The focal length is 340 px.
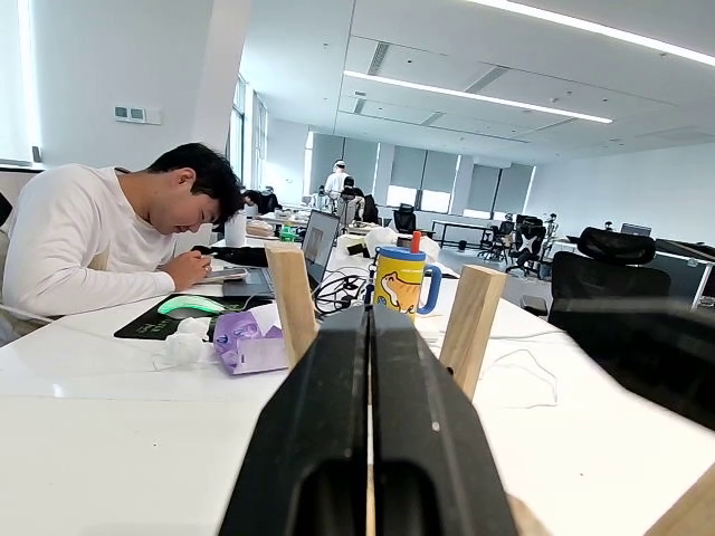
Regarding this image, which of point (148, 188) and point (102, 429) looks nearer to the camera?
point (102, 429)

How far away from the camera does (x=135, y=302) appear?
2.463ft

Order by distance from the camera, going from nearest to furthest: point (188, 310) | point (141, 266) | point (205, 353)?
point (205, 353) < point (188, 310) < point (141, 266)

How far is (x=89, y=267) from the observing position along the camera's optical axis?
752 millimetres

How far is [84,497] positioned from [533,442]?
0.488 metres

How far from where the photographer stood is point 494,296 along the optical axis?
0.920ft

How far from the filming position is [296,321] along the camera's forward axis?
0.206 meters

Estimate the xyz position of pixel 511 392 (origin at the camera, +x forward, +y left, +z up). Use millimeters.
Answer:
(567, -244, -167)

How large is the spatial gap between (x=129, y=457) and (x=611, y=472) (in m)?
0.537

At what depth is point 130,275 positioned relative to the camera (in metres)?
0.736

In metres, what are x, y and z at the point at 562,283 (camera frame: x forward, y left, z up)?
(1.623, -0.944, 0.046)

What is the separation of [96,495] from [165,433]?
88 mm

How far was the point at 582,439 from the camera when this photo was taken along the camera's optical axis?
0.462 metres

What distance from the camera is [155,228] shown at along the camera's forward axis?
2.888 feet

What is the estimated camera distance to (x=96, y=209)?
74.4cm

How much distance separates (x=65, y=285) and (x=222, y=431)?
1.567ft

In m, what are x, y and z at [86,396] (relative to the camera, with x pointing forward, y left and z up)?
(0.422, 0.347, -0.130)

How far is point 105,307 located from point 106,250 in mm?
166

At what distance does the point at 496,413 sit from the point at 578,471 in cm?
12.1

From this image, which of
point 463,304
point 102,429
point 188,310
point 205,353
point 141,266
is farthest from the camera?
point 141,266

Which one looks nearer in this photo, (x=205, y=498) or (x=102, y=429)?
(x=205, y=498)

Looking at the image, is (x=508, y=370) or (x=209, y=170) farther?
(x=209, y=170)

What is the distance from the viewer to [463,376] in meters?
0.291
